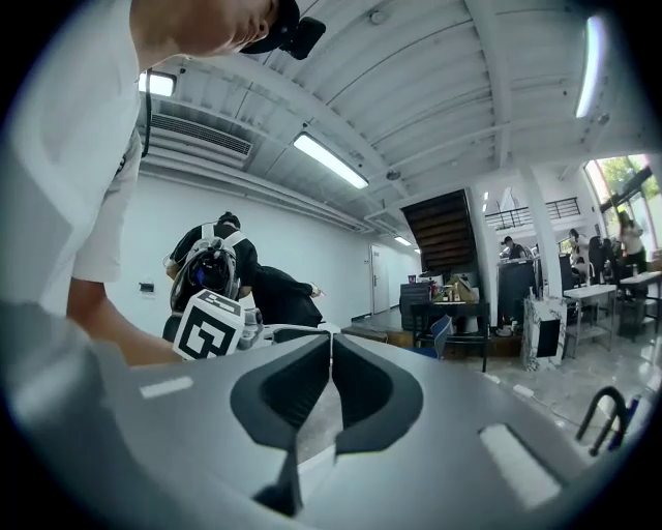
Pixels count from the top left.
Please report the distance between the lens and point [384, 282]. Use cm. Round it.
around 470 centimeters
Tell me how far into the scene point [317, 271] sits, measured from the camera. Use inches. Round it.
around 119 inches
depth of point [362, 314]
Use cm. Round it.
around 386 centimeters
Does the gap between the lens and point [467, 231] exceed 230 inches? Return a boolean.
false
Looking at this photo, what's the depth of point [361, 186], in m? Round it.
around 2.12 meters
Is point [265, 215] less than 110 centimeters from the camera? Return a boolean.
false
